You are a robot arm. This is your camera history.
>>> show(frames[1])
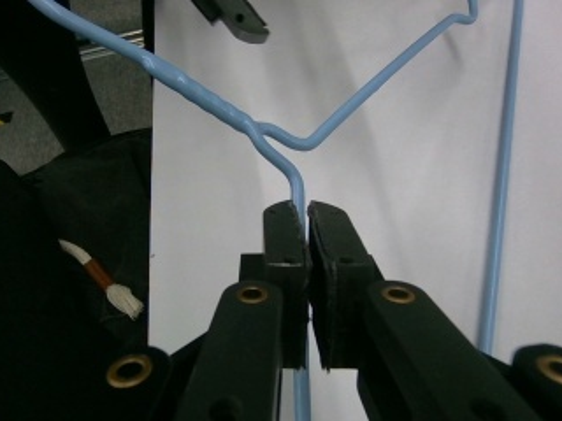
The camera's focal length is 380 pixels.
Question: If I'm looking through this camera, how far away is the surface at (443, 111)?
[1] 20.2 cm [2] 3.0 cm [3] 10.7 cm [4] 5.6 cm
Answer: 1

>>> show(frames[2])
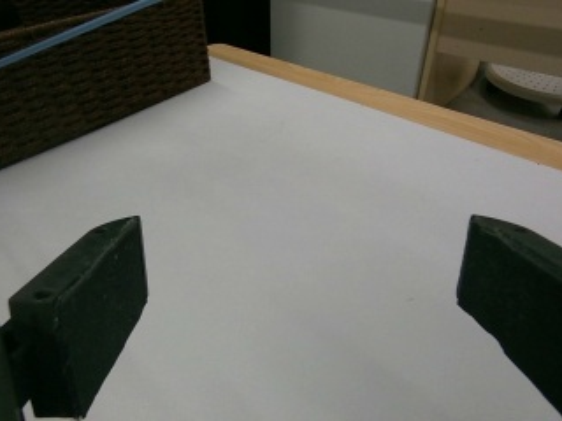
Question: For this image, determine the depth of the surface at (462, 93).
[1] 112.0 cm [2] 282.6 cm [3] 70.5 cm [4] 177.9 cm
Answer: 4

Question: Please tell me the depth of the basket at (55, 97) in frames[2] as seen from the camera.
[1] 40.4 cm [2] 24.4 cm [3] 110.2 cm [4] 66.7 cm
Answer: 1

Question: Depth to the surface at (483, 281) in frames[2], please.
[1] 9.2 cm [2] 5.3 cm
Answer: 1

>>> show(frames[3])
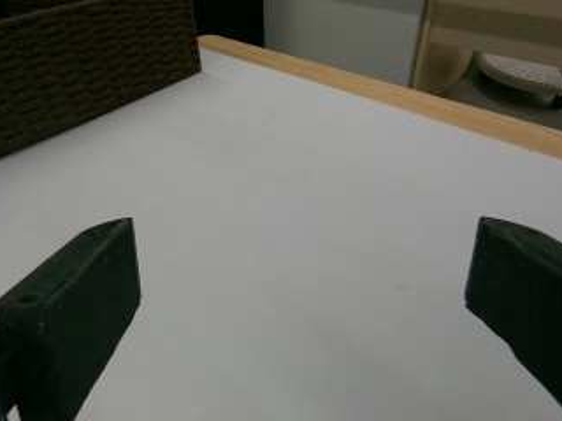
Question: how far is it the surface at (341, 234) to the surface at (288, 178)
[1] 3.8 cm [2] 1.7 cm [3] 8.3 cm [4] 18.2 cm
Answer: 3

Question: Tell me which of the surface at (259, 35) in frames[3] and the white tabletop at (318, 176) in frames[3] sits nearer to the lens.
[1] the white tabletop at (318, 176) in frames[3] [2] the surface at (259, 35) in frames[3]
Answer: 1

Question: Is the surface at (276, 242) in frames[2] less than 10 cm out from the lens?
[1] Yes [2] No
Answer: 2

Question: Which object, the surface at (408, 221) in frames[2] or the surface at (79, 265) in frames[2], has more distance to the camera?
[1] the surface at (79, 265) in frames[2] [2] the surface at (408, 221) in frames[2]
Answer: 2

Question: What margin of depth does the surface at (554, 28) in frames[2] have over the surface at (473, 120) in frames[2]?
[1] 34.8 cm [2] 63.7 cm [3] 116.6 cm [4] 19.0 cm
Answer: 2

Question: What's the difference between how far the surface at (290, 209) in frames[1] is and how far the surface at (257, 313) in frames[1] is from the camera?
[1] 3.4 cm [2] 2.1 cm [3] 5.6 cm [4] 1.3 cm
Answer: 1

